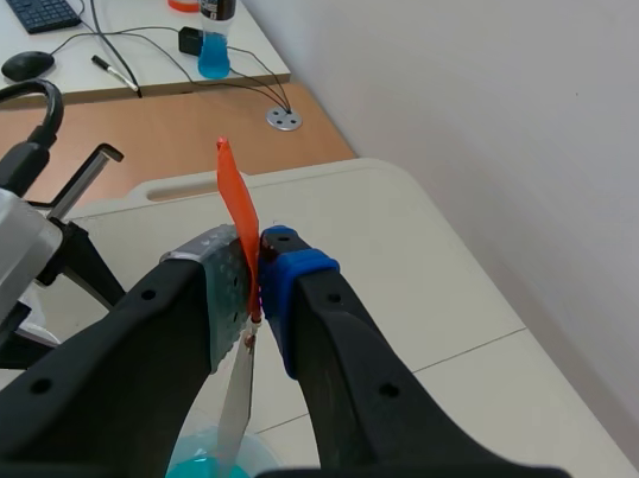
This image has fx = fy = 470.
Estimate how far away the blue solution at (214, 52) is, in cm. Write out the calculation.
Physical size ≈ 9.0 cm
Edge pixels: (214, 33), (214, 78)
Size in pixels = 78 - 33 = 45 px
Distance = focal length × physical size / size in pixels = 470 × 9.0 / 45 = 94.0 cm
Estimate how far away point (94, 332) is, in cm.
7.5
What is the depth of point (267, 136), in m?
0.915
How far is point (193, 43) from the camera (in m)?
1.000
